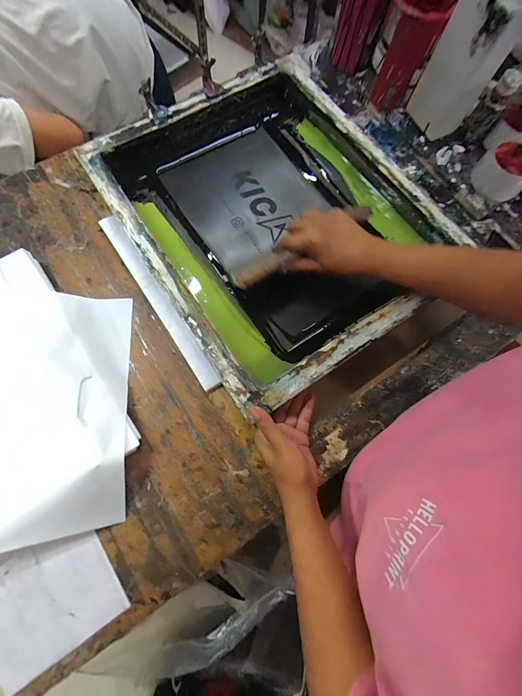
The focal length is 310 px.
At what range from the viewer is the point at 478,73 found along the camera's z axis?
0.508 meters

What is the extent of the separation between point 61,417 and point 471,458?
1.539 feet

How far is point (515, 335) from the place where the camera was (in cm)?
51.0

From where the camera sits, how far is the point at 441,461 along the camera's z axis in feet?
0.888

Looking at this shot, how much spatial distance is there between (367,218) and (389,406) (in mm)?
324

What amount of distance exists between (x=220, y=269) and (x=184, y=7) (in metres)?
2.343

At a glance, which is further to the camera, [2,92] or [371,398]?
[2,92]

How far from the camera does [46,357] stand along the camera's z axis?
0.440 m

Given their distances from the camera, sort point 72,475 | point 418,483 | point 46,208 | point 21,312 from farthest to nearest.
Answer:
1. point 46,208
2. point 21,312
3. point 72,475
4. point 418,483

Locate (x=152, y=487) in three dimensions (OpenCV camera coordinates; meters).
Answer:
(-0.154, 0.198, 0.434)

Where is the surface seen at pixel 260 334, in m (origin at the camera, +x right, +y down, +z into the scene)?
(0.000, -0.021, 0.488)

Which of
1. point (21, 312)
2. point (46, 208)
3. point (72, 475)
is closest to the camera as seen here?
point (72, 475)

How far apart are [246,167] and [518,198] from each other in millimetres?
522

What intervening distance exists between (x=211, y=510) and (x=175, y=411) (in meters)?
0.150

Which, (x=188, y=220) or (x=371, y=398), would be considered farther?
(x=188, y=220)

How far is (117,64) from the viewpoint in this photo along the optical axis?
649mm

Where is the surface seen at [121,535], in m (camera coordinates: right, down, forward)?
(-0.190, 0.255, 0.418)

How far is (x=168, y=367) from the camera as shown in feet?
1.589

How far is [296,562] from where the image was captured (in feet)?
1.167

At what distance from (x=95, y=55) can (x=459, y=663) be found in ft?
3.234

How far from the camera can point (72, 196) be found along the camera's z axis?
0.559m

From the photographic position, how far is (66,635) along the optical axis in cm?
38.1

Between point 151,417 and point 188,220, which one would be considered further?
point 188,220
